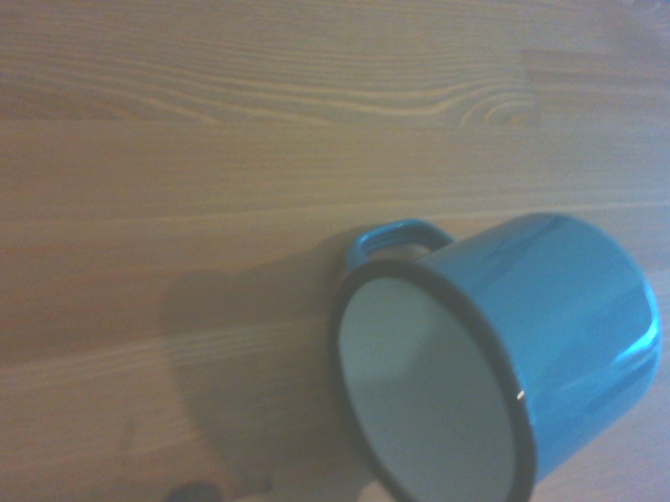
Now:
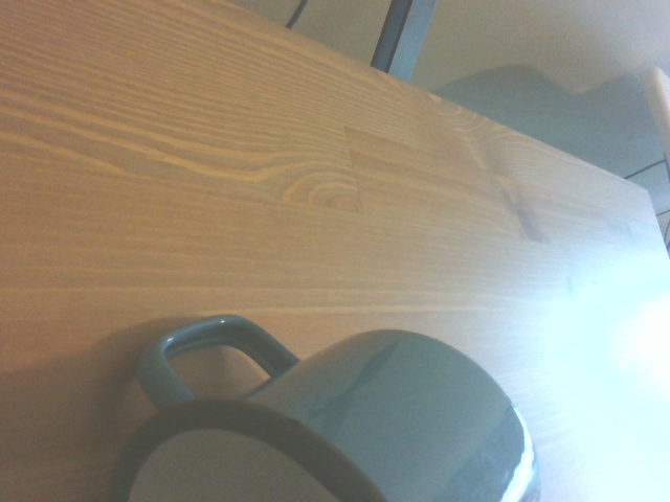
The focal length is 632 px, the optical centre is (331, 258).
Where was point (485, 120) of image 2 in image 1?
out of view
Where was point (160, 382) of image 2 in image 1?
[360, 264]
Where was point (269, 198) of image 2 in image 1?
[447, 125]
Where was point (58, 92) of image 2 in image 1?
[283, 74]
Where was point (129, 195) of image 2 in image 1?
[336, 139]
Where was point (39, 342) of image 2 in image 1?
[286, 242]
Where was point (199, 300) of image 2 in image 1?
[391, 210]
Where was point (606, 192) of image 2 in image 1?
out of view
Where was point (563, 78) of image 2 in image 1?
out of view
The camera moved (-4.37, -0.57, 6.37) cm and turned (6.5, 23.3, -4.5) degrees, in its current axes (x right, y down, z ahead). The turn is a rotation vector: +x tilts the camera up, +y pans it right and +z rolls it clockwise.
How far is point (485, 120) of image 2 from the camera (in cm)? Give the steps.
Match in image 1: out of view, so can't triangulate
Estimated depth ≈ 42.9 cm
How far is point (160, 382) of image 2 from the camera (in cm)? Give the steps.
Match in image 1: (360, 264)
Lens distortion: small
Corrected for the turn = (360, 264) rotated by (-6.5, -23.3, 4.5) degrees = (88, 332)
Parallax in x = 88 − 160 = -72 px
Pixels from centre = 88 − 331 = -243 px
Depth = (focal length × move right − pixels from centre × move ahead) ÷ parallax = (632 × (-4.37) − (-243) × 6.37) ÷ (-72) = (-2761.84 − (-1547.91)) ÷ (-72) = -1213.93 ÷ (-72) = 16.9 cm
